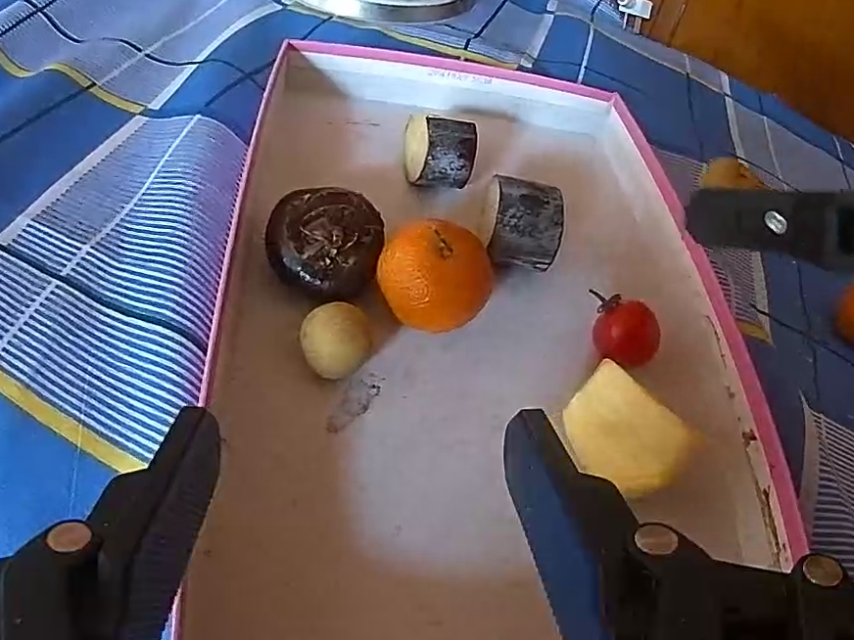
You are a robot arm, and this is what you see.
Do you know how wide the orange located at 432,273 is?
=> 3.8 centimetres
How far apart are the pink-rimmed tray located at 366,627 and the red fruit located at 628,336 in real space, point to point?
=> 13.4 centimetres
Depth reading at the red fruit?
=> 20.2 centimetres
